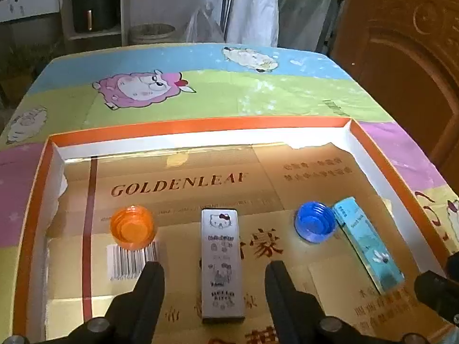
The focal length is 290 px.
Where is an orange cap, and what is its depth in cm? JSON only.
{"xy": [132, 225], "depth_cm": 18.9}
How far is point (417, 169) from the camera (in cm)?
29.4
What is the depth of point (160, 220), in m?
0.209
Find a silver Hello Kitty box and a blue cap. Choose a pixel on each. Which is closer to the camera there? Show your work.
Silver Hello Kitty box: at (221, 251), depth ≈ 18.2 cm
Blue cap: at (315, 223), depth ≈ 21.0 cm
Compare the depths: 18.2 < 21.0
Closer: silver Hello Kitty box
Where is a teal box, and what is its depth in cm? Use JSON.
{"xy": [365, 242], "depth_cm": 19.7}
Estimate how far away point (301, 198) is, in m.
0.234
